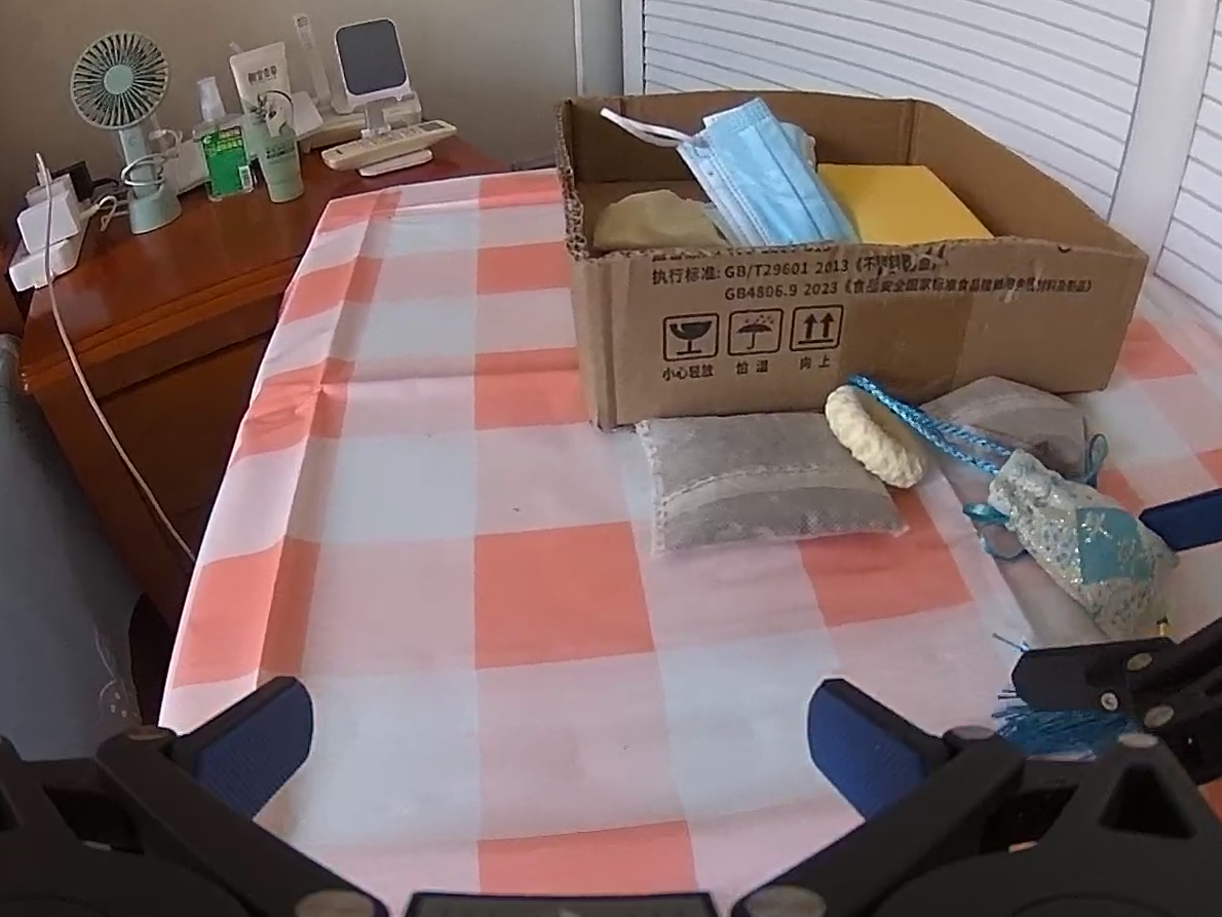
Prompt: what is distance between the grey pouch @ x=765, y=474 and the cardboard box @ x=674, y=331
Give it in mm. Leave out the unit.
Response: 59

Prompt: I need the length of the grey pouch @ x=765, y=474. Give it in mm. Leave out the unit.
Response: 74

Prompt: Which is nearer to the camera, would you say: the wooden nightstand @ x=172, y=312 or the grey pouch @ x=765, y=474?
Response: grey pouch

